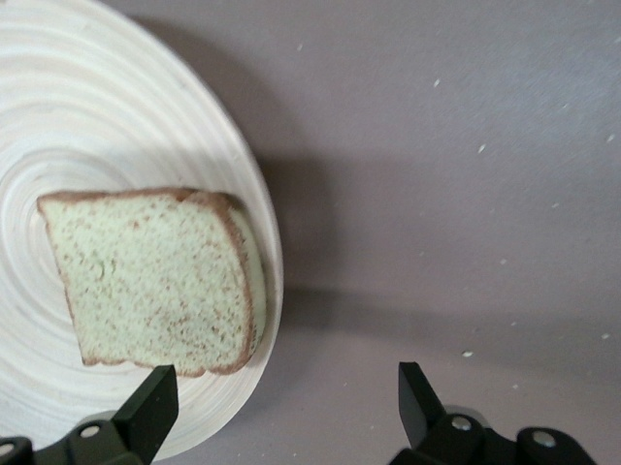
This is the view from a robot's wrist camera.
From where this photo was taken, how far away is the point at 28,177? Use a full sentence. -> In this image, the depth of the point at 28,177 is roughly 25.0 cm.
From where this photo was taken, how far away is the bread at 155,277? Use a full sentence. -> In this image, the depth of the bread at 155,277 is roughly 21.4 cm.
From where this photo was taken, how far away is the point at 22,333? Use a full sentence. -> In this image, the depth of the point at 22,333 is roughly 28.7 cm.
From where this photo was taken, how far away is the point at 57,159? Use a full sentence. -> In this image, the depth of the point at 57,159 is roughly 24.2 cm.
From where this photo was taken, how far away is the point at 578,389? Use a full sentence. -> In this image, the depth of the point at 578,389 is roughly 21.6 cm.
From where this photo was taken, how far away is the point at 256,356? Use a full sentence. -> In this image, the depth of the point at 256,356 is roughly 22.5 cm.
